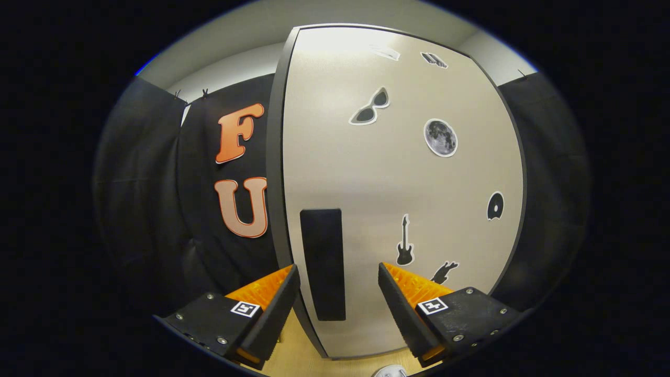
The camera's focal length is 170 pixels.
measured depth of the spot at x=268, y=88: 0.624m
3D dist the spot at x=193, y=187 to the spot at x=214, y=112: 0.473m
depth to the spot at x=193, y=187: 0.660m
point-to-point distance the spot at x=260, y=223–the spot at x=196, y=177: 0.470m
